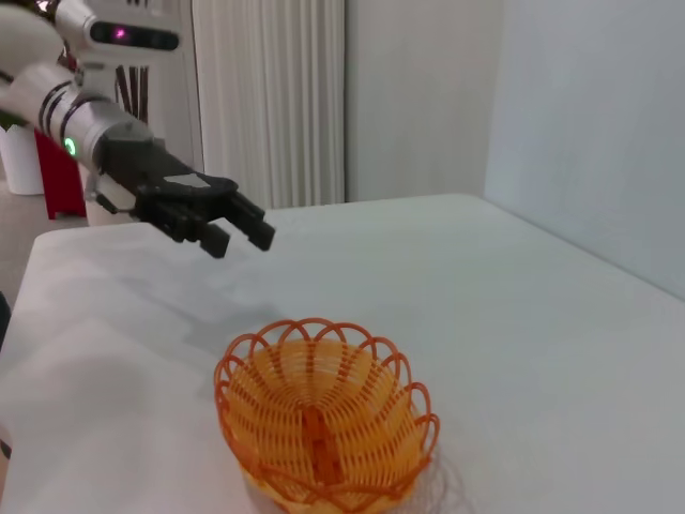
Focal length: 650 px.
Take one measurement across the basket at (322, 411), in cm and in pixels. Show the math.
Real span ≈ 12.3 cm
Opposite edges: (218, 416), (436, 416)
Span in pixels = 436 - 218 = 218 px
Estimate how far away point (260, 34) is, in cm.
185.7
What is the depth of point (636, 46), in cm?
65.1
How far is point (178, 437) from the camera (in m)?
0.419
